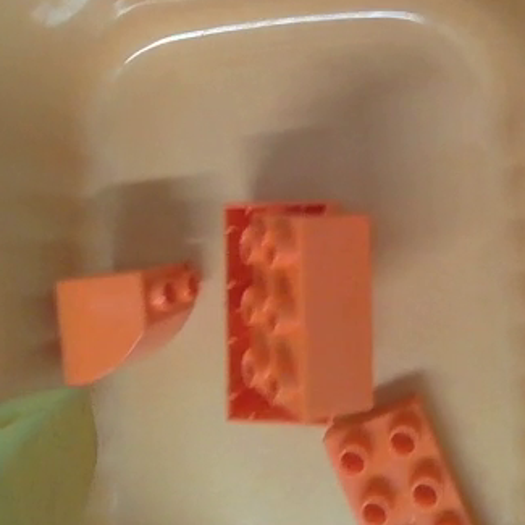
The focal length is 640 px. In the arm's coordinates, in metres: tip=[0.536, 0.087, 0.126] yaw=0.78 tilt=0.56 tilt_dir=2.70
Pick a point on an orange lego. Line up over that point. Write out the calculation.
Orange lego: pixel (385, 451)
Going straight down, the gripper lands at: (401, 317)
Error right in the image ≈ -0.005 m
Error up in the image ≈ -0.039 m
Image right, in the arm's axes = (cos(yaw), sin(yaw)) = (cos(0.78), sin(0.78)) = (0.711, 0.703)
Image up, in the arm's axes = (-sin(yaw), cos(yaw)) = (-0.703, 0.711)
Move = error right × image right + error up × image up = -0.005 × (0.711, 0.703) + (-0.039) × (-0.703, 0.711) = (0.024, -0.031) m
Target = tip + move = (0.536, 0.087) + (0.024, -0.031) = (0.560, 0.056) m
Distance to move = √(0.024² + (-0.031)²) = 0.039 m
Lined up to begin with (within 0.02 m)? 0.039 ≥ 0.02, so no
